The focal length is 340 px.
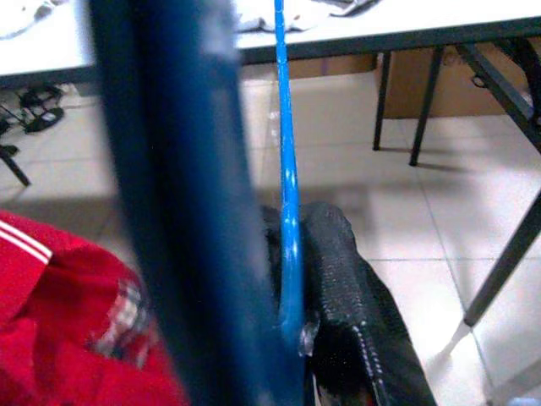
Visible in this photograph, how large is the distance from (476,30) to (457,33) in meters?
0.018

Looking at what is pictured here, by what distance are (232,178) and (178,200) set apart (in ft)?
0.038

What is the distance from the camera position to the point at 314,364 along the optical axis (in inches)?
2.40

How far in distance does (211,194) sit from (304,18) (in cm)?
38.1

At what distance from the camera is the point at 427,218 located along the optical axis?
3.525 feet

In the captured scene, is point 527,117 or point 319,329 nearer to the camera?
point 319,329

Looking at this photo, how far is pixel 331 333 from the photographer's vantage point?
0.059 meters

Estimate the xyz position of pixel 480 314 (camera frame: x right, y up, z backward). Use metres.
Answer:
(0.497, -0.278, -0.814)

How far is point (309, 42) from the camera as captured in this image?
36.2cm

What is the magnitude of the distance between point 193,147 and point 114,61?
1.6cm

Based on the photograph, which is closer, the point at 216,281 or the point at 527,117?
the point at 216,281

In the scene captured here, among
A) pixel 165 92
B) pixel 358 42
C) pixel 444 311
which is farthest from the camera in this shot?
pixel 444 311

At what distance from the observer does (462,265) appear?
0.952 metres

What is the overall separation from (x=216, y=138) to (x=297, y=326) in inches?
1.43

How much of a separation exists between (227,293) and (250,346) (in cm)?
1.1

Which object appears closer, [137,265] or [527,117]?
[137,265]

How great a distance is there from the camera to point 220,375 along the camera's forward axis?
0.057 meters

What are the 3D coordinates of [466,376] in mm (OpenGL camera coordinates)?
(437, -404, -769)

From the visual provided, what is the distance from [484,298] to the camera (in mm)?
783

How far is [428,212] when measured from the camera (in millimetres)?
1090

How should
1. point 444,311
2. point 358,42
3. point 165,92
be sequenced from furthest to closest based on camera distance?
point 444,311, point 358,42, point 165,92

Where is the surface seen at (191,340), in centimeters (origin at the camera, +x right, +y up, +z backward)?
(-1.3, -2.3, -5.6)

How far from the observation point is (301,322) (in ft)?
0.201
